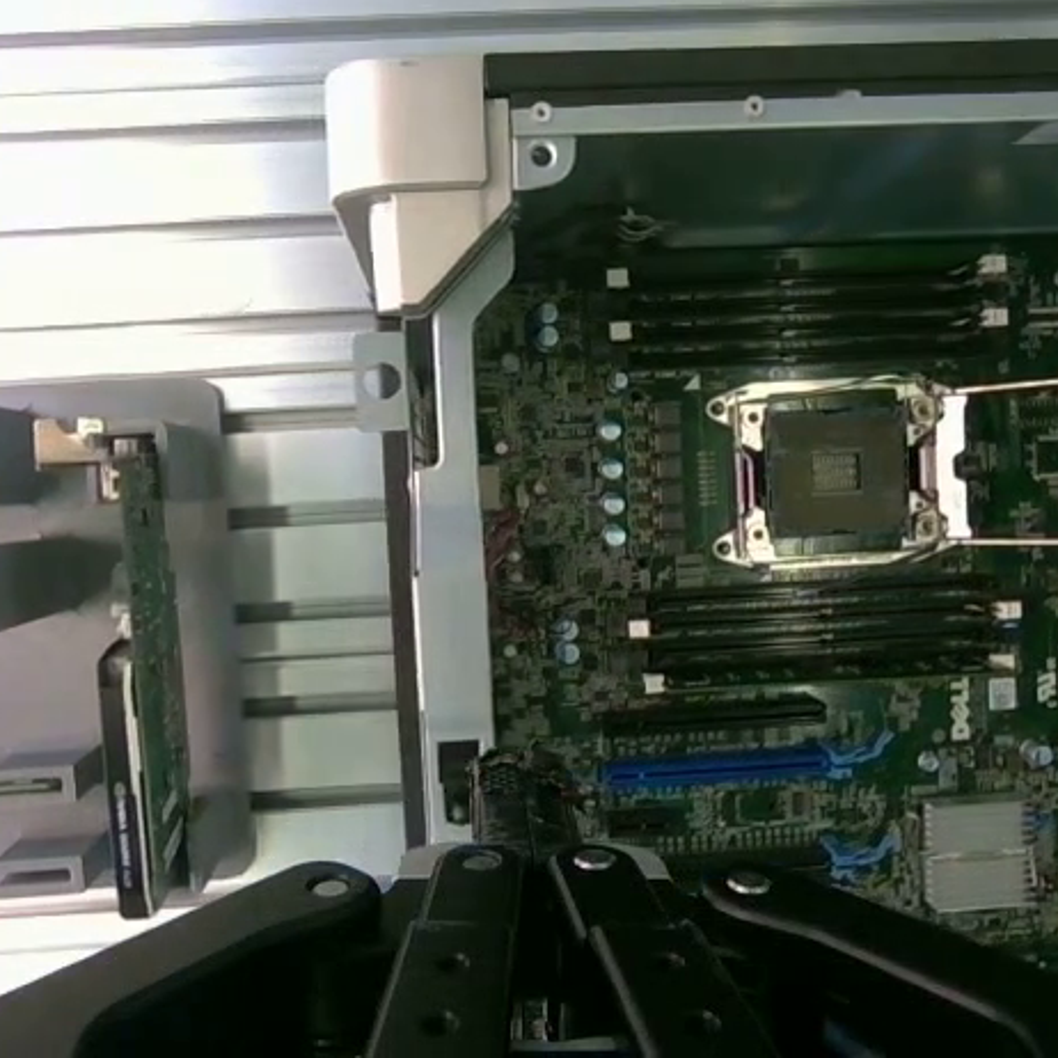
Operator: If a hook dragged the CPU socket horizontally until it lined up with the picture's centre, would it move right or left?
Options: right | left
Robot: left
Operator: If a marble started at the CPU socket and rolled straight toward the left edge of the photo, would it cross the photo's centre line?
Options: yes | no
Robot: yes
